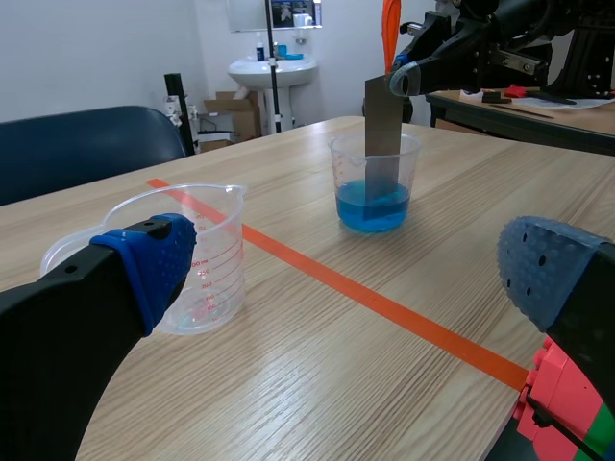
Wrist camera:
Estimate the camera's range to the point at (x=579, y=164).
22.2 in.
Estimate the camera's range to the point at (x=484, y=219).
16.4 in.
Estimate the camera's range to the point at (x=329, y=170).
22.7 in.
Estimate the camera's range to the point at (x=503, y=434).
7.8 in.
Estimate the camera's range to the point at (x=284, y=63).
96.2 in.
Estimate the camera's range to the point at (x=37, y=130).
25.7 in.
